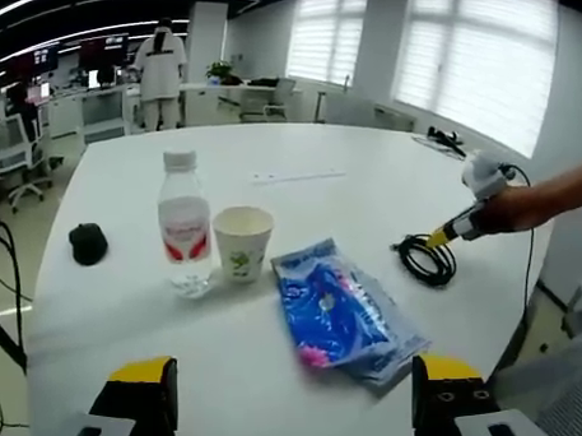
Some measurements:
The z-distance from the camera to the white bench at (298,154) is 84.0 cm.
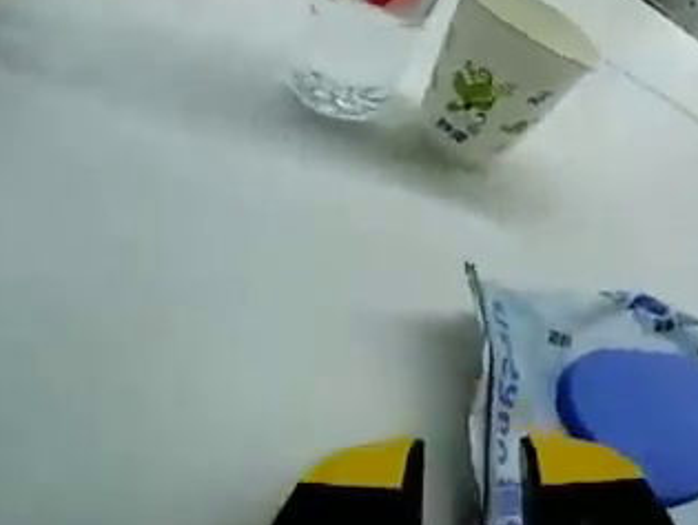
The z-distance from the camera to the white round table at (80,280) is 14.7 cm.
